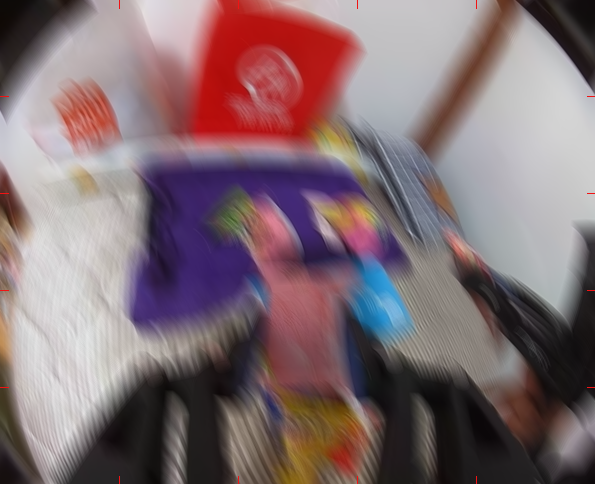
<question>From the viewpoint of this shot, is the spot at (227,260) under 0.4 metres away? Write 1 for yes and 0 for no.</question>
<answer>1</answer>
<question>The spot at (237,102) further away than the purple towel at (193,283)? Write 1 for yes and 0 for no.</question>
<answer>1</answer>
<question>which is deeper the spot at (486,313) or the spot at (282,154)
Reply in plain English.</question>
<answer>That would be the spot at (282,154).</answer>
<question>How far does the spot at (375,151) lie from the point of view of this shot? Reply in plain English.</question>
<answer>About 0.466 metres.</answer>
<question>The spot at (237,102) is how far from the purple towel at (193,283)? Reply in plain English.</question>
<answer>Estimated: 0.280 metres.</answer>
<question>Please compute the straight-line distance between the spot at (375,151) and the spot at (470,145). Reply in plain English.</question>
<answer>Estimated: 0.369 metres.</answer>
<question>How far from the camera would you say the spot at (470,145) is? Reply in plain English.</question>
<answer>Looks like 0.505 metres.</answer>
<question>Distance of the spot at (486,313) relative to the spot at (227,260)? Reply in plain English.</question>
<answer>0.266 metres or so.</answer>
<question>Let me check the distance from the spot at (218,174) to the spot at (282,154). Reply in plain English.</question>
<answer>They're about 0.110 metres apart.</answer>
